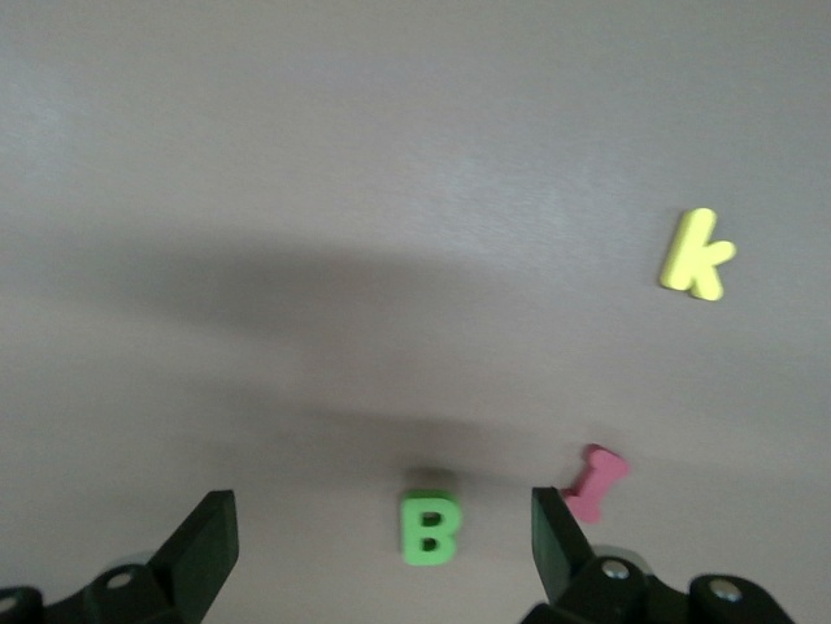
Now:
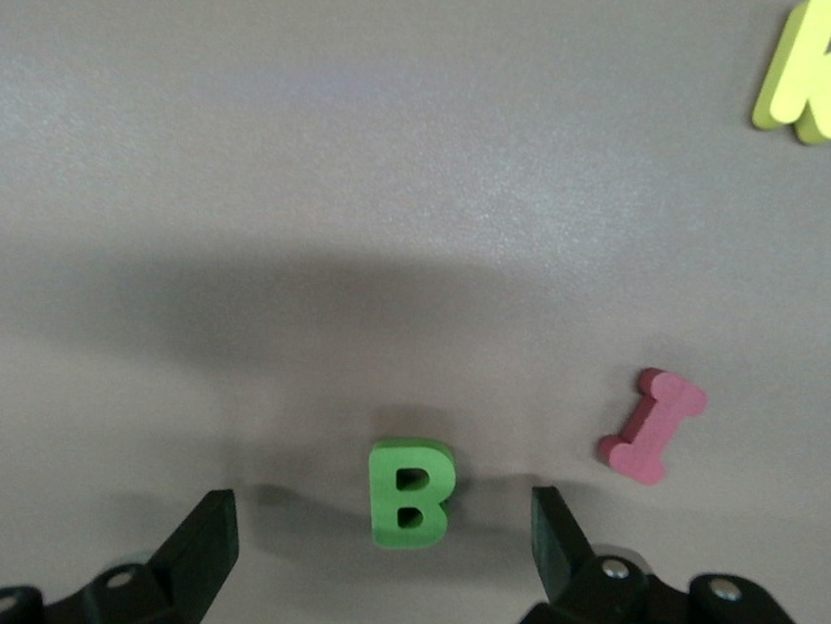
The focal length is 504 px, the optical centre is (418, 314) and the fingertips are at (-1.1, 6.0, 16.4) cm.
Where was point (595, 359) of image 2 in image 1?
[555, 437]
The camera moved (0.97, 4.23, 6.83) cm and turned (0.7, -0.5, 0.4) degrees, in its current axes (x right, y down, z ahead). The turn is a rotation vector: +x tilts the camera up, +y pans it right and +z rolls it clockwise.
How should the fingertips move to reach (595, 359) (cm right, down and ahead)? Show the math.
Same point in image 1: (555, 437)
Lens distortion: small
With the camera's turn undone = (555, 437) rotated by (-0.7, 0.5, -0.4) degrees = (561, 443)
Shift in y = 443 - 359 = 84 px
Pixels from centre = 443 - 314 = 129 px
Depth = (focal length * move down - pixels from centre * move ahead) / shift = (504 * 4.23 - 129 * 6.83) / 84 = (2131.92 - 881.07) / 84 = 1250.85 / 84 = 14.9 cm
Right of the camera = (x - centre x) * depth / focal length = (595 - 418) * 14.9 / 504 = 5.2 cm
Down from the camera = (y - centre y) * depth / focal length = (359 - 314) * 14.9 / 504 = 1.3 cm
Offset = (right, down, depth) - fingertips = (5.2, 1.3, 14.9) - (-1.1, 6.0, 16.4) = (6.3, -4.7, -1.5) cm
Between the fingers? no
